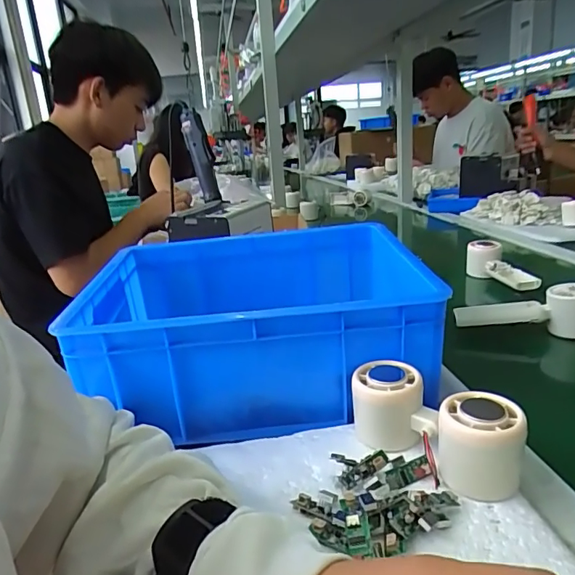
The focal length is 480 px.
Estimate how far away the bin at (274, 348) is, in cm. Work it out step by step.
Edges: (51, 333), (450, 289)
Physical size ~ 44.3 cm
Apparent size = sqrt((450 - 51)**2 + (333 - 289)**2) = 401 px
Depth = focal length * physical size / apparent size = 480 * 44.3 / 401 = 53.0 cm
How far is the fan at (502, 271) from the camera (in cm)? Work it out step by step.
Edges: (466, 257), (541, 280)
Physical size ~ 12.9 cm
Apparent size = sqrt((541 - 466)**2 + (280 - 257)**2) = 78 px
Depth = focal length * physical size / apparent size = 480 * 12.9 / 78 = 79.4 cm
